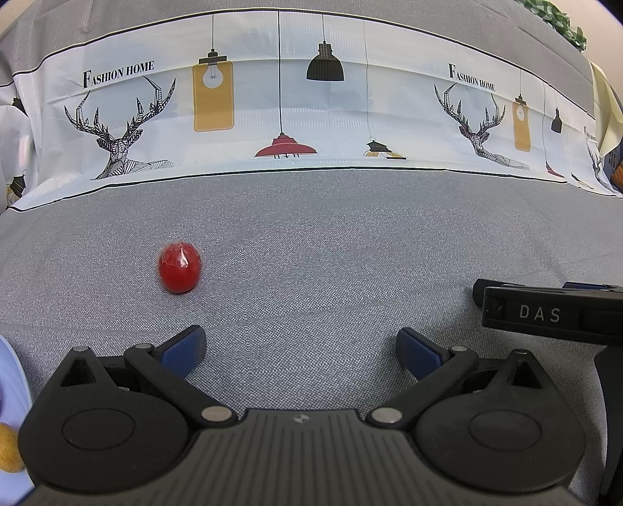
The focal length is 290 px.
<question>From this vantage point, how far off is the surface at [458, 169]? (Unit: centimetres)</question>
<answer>36.1</answer>
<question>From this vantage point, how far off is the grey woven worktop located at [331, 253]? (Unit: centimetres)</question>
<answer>20.7</answer>
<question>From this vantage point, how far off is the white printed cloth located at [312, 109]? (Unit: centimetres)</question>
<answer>39.1</answer>
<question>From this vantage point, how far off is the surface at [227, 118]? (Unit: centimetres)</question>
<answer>37.5</answer>
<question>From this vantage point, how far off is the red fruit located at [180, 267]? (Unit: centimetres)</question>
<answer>17.0</answer>
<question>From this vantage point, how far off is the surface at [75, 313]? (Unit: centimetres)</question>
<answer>14.8</answer>
